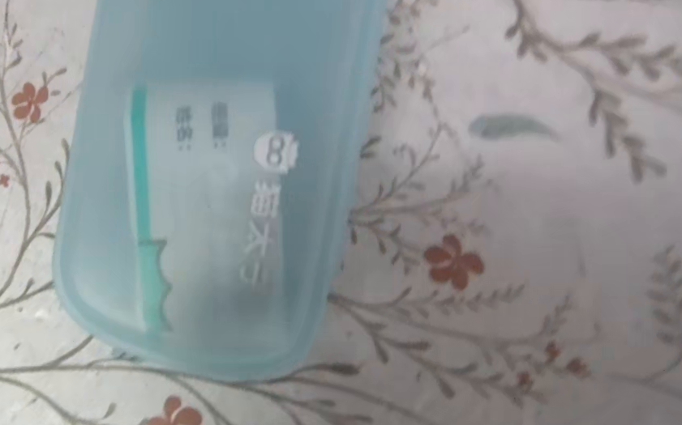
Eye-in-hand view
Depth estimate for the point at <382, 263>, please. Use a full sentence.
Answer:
Relative to the camera, the point at <382, 263> sits at a depth of 6.4 in.
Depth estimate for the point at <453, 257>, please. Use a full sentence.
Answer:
Relative to the camera, the point at <453, 257> sits at a depth of 6.5 in.
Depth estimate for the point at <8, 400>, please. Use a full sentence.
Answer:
Relative to the camera, the point at <8, 400> sits at a depth of 5.8 in.
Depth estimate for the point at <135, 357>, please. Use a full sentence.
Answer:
Relative to the camera, the point at <135, 357> sits at a depth of 6.0 in.
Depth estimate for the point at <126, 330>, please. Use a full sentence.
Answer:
Relative to the camera, the point at <126, 330> sits at a depth of 6.0 in.
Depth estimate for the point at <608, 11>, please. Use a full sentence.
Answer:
Relative to the camera, the point at <608, 11> sits at a depth of 7.0 in.
